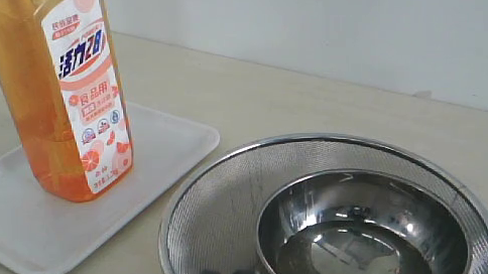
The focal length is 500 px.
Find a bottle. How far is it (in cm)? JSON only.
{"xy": [41, 15], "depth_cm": 36.7}
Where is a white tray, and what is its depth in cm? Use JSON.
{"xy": [41, 237], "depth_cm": 44.9}
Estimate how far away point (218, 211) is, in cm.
40.2
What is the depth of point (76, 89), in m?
0.415
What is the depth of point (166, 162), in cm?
53.2
